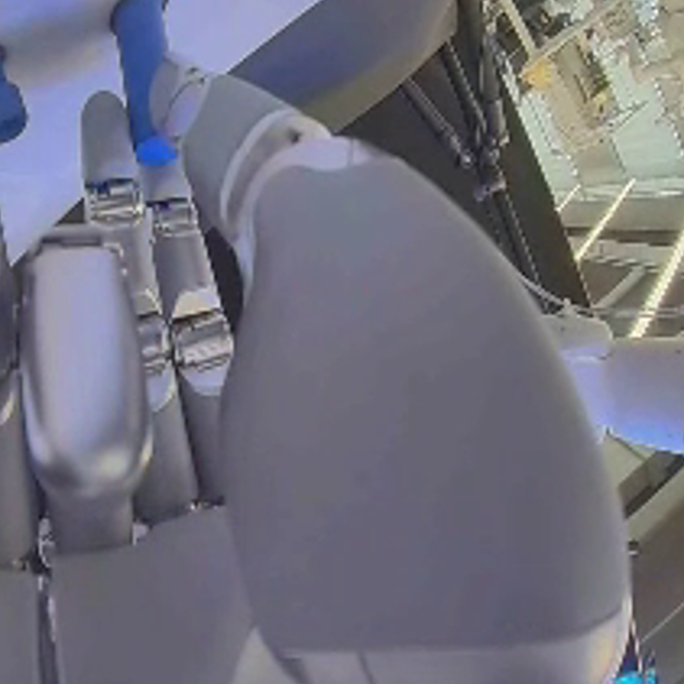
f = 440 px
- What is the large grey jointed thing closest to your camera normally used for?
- Grasping and handling objects
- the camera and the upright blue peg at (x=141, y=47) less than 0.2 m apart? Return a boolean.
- true
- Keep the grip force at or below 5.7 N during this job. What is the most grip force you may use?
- 5.7 N
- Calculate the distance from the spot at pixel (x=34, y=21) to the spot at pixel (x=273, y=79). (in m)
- 0.203 m
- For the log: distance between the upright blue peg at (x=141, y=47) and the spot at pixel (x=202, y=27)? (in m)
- 0.060 m
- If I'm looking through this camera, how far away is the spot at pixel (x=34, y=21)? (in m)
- 0.088 m
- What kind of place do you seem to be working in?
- You seem to be indoors, beside a pale surface, with a brightly lit area in the background.
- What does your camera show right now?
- A grey robotic hand with jointed fingers is close to the camera, with its fingertips near a blue rod-like part over a pale surface.
